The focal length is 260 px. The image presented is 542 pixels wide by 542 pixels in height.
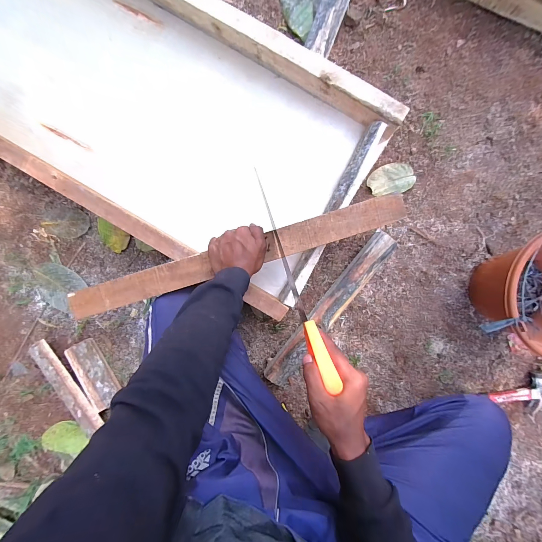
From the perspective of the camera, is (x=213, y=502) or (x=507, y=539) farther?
(x=507, y=539)

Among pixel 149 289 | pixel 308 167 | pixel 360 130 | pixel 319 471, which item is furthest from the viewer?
pixel 308 167

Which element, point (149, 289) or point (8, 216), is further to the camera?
point (8, 216)

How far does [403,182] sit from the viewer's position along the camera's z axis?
61.6 cm

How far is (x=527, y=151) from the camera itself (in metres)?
0.62

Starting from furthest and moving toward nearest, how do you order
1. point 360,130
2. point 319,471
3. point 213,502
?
point 360,130 → point 319,471 → point 213,502

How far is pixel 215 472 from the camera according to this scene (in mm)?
383

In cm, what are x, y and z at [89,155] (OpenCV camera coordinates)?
(-41.8, -26.6, 62.7)

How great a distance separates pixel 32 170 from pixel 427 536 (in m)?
0.96

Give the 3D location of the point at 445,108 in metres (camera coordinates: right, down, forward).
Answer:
(0.410, -0.379, 0.618)

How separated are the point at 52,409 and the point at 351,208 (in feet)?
2.89

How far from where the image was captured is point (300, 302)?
64.2 cm

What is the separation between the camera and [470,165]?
2.034 ft

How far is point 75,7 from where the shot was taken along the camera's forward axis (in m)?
0.62

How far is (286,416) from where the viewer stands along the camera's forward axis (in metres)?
0.46

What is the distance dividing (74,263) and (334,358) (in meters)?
0.67

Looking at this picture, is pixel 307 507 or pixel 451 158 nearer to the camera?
pixel 307 507

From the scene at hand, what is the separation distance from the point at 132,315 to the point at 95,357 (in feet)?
0.43

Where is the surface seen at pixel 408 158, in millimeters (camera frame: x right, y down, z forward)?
(326, -267, 625)

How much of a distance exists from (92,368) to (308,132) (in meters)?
0.76

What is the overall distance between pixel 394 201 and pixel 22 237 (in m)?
0.86

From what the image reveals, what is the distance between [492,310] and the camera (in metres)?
0.61

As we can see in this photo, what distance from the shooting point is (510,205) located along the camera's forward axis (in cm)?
62.2
